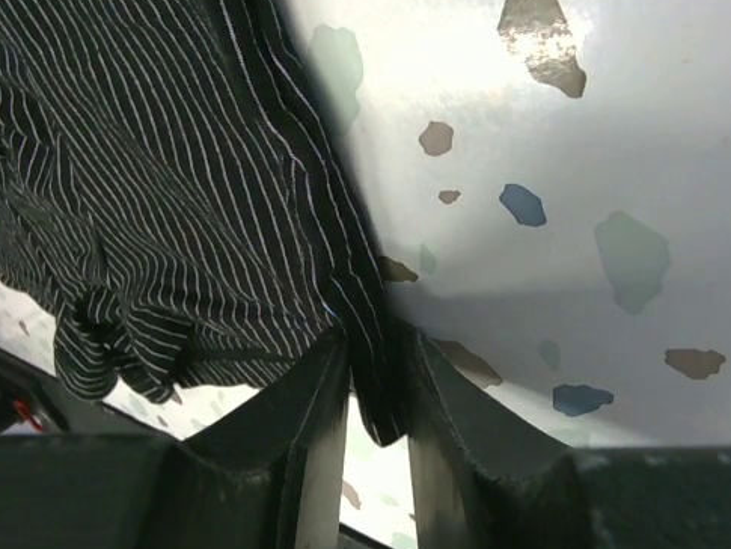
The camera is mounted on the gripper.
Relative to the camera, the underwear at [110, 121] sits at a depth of 17 centimeters.
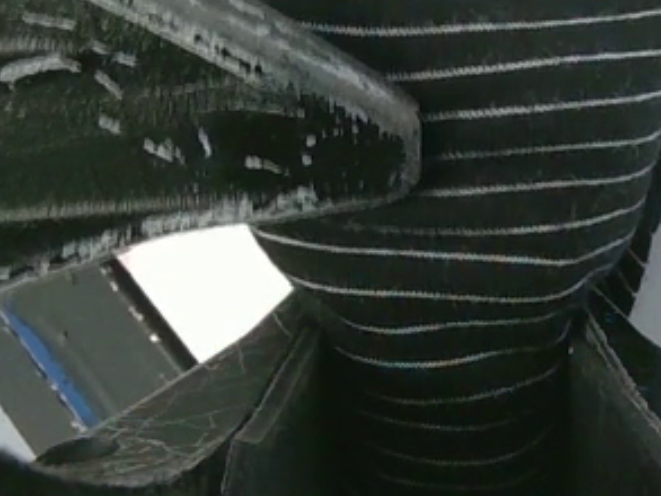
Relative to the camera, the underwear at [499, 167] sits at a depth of 10 centimeters.
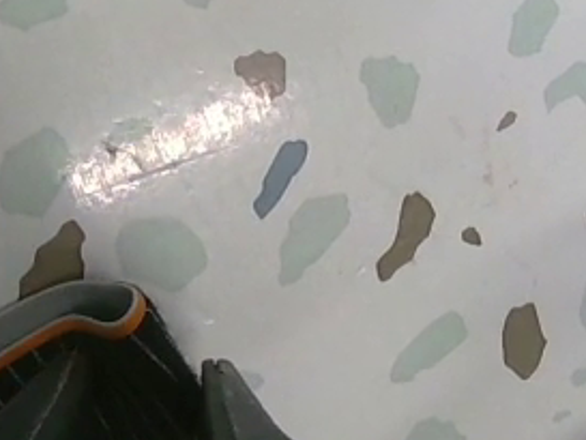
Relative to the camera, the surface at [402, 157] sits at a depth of 17 centimeters.
